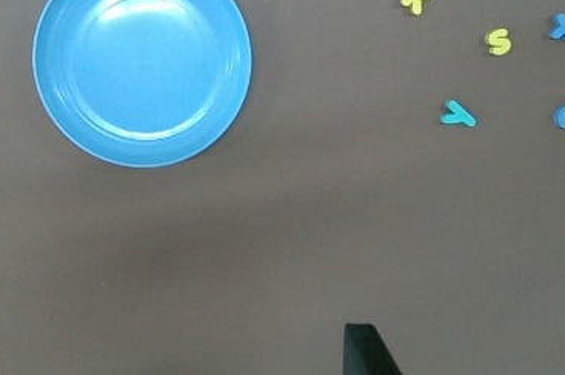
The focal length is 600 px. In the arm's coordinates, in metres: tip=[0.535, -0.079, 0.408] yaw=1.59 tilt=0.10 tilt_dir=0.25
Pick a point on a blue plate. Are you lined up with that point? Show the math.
Blue plate: at (142, 57)
Where the gripper would land: (187, 99)
Error right in the image: about -0.040 m
Error up in the image: about 0.040 m
Image right, in the arm's axes = (cos(yaw), sin(yaw)) = (cos(1.59), sin(1.59)) = (-0.019, 1.000)
Image up, in the arm's axes = (-sin(yaw), cos(yaw)) = (-1.000, -0.019)
Move = error right * image right + error up * image up = -0.040 * (-0.019, 1.000) + 0.040 * (-1.000, -0.019) = (-0.039, -0.041) m
New position = tip + move = (0.535, -0.079) + (-0.039, -0.041) = (0.496, -0.120) m
Distance to move = sqrt((-0.039)^2 + (-0.041)^2) = 0.057 m
Lined up (within 0.02 m)? 0.057 >= 0.02, so no
